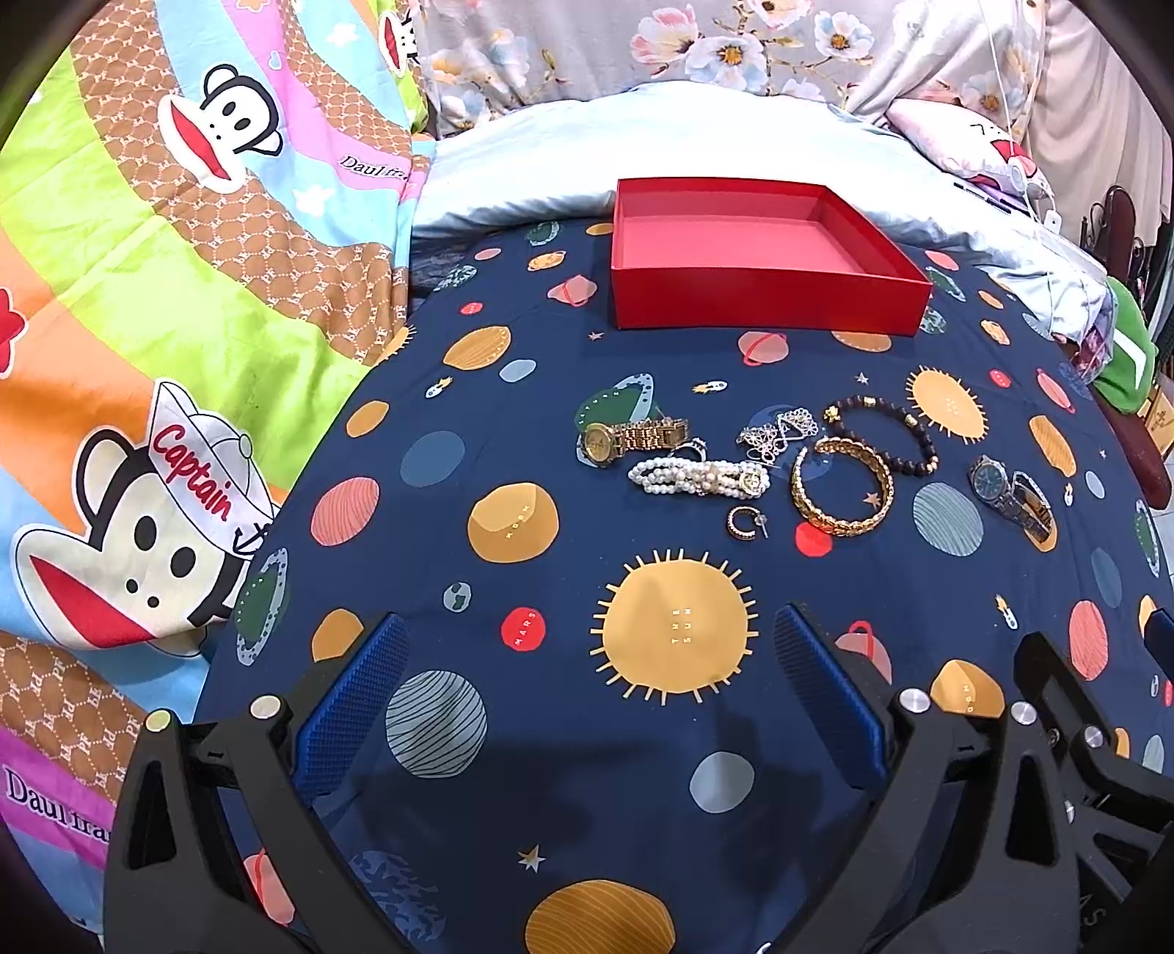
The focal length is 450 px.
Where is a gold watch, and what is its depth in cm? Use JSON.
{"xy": [605, 442], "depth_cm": 23.0}
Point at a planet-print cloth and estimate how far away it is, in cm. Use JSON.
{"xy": [596, 763], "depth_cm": 14.6}
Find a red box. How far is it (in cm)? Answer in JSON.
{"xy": [703, 253], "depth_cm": 37.5}
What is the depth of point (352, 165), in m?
0.48
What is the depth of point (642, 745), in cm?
14.9
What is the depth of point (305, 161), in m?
0.41
